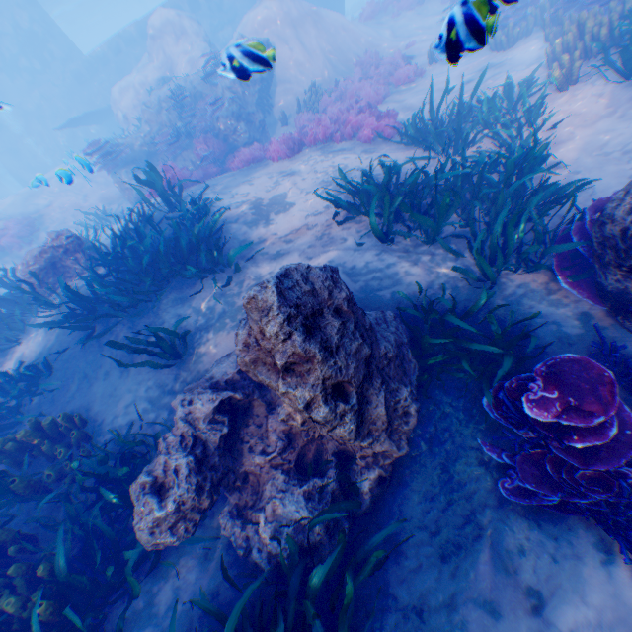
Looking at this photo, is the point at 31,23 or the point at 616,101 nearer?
the point at 616,101

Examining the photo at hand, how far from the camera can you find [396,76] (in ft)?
40.7

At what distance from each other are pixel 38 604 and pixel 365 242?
661 cm

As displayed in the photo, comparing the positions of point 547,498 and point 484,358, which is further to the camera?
point 484,358

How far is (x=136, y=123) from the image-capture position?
18516mm

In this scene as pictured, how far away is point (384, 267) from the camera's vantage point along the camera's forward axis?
18.0 feet

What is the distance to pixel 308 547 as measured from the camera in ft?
11.6

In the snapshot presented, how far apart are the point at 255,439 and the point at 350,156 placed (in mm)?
7841

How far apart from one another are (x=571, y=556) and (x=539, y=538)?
0.25 m

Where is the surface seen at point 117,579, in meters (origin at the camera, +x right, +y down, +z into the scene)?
(-2.45, 3.24, 3.89)

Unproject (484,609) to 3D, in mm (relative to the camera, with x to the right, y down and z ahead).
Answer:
(1587, 2769, 2979)

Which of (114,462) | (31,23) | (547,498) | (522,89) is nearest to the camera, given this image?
(547,498)

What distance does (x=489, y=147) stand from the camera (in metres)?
7.51

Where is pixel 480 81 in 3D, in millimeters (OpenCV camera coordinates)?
(4065, -5798, 7812)

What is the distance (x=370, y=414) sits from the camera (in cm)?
335

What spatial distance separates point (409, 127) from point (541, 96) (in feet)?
9.29

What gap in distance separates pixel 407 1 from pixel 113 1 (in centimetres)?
5226

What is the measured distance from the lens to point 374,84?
509 inches

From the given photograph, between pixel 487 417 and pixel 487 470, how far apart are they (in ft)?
1.97

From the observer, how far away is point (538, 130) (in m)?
7.14

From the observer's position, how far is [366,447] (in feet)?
11.5

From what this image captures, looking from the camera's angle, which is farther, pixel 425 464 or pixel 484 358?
pixel 484 358

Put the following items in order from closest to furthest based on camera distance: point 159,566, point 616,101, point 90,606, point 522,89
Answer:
point 90,606 → point 159,566 → point 616,101 → point 522,89
